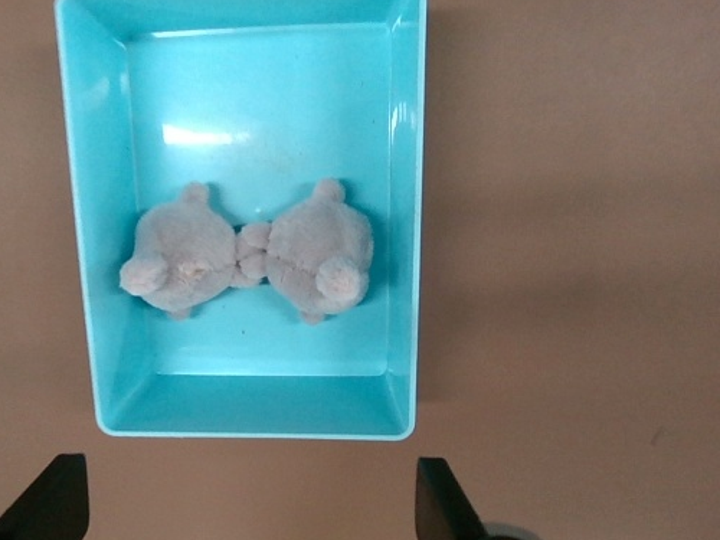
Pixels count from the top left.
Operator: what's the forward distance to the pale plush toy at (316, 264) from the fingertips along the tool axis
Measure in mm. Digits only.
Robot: 256
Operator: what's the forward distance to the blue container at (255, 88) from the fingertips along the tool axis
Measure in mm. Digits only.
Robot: 318
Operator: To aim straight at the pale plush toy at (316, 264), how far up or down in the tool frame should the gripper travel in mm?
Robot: 50 up
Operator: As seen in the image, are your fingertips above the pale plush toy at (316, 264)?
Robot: no
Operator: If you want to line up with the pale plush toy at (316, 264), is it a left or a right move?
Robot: right
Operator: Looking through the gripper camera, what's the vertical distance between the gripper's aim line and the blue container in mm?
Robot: 193 up
